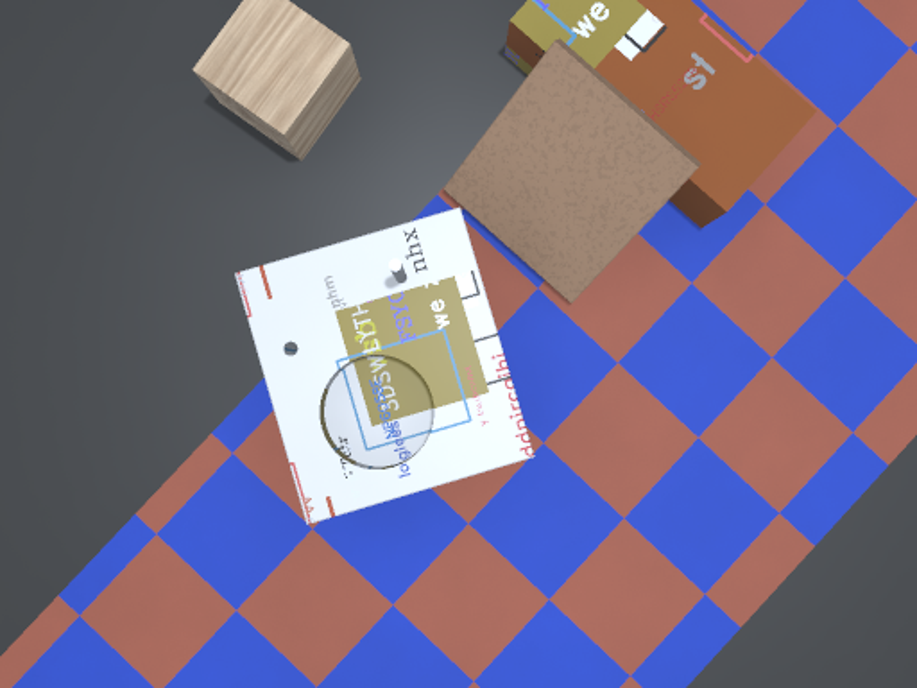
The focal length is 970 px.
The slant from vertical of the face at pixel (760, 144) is 90 deg.
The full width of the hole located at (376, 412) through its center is 4.5 centimetres.
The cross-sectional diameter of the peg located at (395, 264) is 0.5 centimetres.
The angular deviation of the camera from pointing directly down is 2 deg.
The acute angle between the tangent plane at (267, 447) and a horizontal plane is 0 deg.
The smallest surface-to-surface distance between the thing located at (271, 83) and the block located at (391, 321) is 4.7 centimetres.
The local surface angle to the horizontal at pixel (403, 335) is 0 deg.
